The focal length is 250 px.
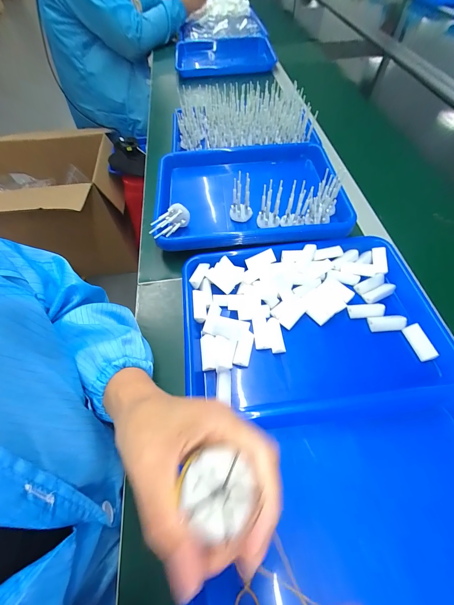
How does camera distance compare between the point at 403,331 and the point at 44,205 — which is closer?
the point at 403,331

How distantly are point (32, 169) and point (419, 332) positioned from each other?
153.6cm

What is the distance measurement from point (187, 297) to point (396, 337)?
0.961 feet

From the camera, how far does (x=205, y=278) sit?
0.388m

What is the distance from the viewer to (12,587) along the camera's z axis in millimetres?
141

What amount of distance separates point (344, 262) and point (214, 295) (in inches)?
8.20

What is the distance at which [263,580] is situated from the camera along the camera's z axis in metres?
0.229

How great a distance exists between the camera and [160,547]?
0.411 feet

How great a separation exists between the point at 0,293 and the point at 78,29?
1.300 metres

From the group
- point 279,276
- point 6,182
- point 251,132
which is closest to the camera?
point 279,276

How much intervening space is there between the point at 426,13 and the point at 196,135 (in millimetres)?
1945

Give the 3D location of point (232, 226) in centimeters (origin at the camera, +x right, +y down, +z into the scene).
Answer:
(1.0, -13.8, 46.0)

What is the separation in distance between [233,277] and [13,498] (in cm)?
31.1

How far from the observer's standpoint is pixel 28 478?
166 millimetres

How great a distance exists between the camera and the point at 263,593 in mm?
222

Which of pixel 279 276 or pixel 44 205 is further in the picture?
pixel 44 205

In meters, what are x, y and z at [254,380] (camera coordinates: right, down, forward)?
(0.035, 0.100, 0.323)

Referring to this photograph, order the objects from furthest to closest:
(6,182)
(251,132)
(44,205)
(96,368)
(6,182), (44,205), (251,132), (96,368)

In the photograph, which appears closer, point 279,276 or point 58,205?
point 279,276

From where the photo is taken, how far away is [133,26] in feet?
2.961

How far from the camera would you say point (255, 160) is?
53.6cm

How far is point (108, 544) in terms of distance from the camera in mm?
264

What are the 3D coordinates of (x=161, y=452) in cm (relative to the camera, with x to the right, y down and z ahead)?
(-3.9, 9.0, 15.3)
